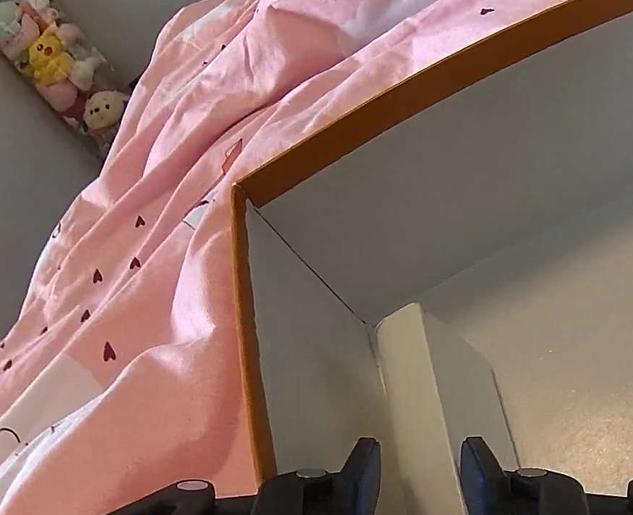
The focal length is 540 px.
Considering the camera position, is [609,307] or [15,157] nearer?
[609,307]

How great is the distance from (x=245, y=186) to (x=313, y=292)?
0.191ft

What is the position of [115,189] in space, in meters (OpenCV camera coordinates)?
(-0.237, -0.083, 0.603)

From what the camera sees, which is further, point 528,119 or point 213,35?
point 213,35

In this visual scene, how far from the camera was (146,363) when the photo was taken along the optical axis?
0.33m

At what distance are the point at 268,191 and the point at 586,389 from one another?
161 mm

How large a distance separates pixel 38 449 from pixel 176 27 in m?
0.86

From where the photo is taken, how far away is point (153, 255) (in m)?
0.43

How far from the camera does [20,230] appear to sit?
60.42 inches

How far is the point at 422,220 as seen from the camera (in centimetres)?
25.1

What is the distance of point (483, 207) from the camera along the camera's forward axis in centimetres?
25.0

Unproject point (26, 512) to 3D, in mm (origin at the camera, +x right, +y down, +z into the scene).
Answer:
(-157, 122, 229)

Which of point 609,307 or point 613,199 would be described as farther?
point 613,199

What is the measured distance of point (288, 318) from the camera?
0.21m

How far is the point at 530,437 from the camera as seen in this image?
0.21 m

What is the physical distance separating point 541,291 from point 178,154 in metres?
0.40

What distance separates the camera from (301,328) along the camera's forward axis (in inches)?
8.38
